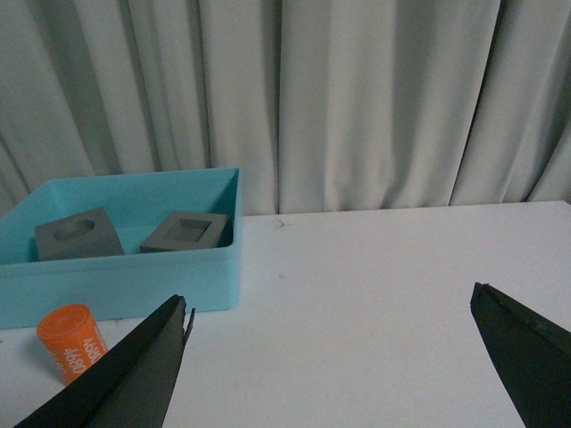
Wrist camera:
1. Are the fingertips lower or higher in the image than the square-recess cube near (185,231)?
Lower.
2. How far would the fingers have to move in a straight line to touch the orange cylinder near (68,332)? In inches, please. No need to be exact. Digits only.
12
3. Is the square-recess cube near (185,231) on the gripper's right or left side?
left
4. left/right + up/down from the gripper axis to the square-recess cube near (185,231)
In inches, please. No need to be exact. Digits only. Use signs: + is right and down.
(-6, 7)
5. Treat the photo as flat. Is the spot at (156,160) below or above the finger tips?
Above.
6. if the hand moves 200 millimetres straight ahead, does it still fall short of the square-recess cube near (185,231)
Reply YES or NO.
YES.
